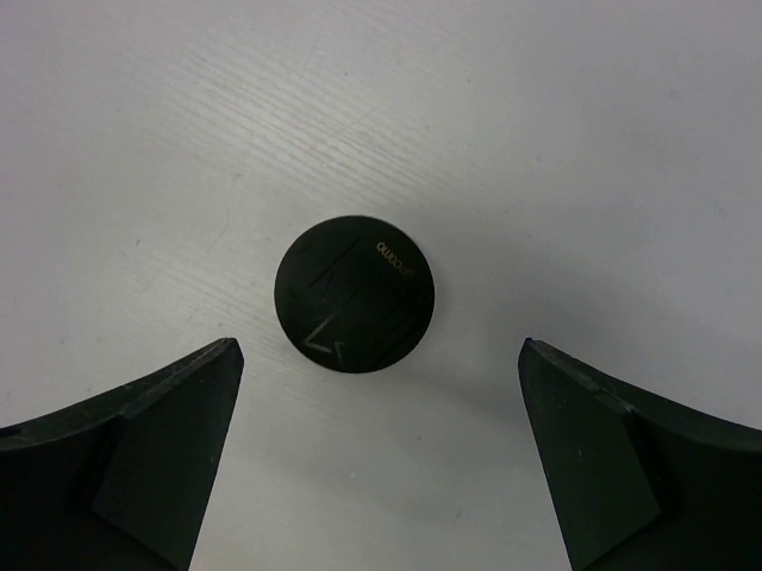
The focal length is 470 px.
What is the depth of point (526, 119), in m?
0.193
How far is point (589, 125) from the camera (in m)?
0.193
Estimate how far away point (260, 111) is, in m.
0.195
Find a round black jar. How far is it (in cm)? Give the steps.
Pixel: (354, 292)
Endpoints: (298, 238), (410, 350)
Size in the image = √((410 − 298)² + (350 − 238)²) = 158 px
True size ≈ 6.1 cm
Depth = focal length × true size ÷ size in the image = 470 × 6.1 ÷ 158 = 18.1 cm
